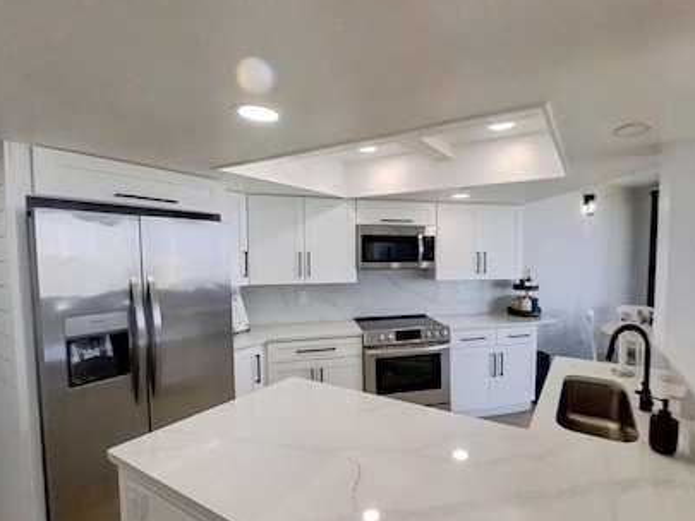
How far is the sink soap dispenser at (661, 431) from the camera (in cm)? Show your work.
Edge pixels: (665, 398), (662, 455)
True span ≈ 17.6 cm
Span in pixels = √((665 − 662)² + (455 − 398)²) = 57 px
Focal length ≈ 370 px
Depth = focal length × true span ÷ span in pixels = 370 × 17.6 ÷ 57 = 114.2 cm
